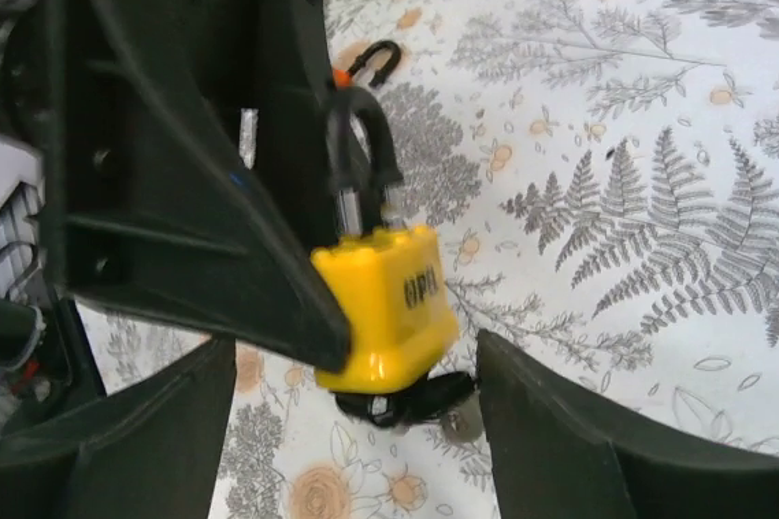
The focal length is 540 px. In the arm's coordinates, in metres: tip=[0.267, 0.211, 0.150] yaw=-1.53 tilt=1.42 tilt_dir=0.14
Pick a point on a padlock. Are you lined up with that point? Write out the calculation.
Padlock: pixel (382, 274)
Spot straight below the gripper: (355, 342)
Error right in the picture: about 0.020 m
Error up in the picture: about 0.006 m
Picture right, in the arm's axes = (cos(yaw), sin(yaw)) = (cos(-1.53), sin(-1.53)) = (0.041, -0.999)
Picture up, in the arm's axes = (-sin(yaw), cos(yaw)) = (0.999, 0.041)
Move = error right * picture right + error up * picture up = 0.020 * (0.041, -0.999) + 0.006 * (0.999, 0.041) = (0.007, -0.020) m
New position = tip + move = (0.267, 0.211) + (0.007, -0.020) = (0.274, 0.191) m
Length of the move = sqrt(0.007^2 + (-0.020)^2) = 0.021 m
Lined up (within 0.02 m)? 0.021 >= 0.02, so no
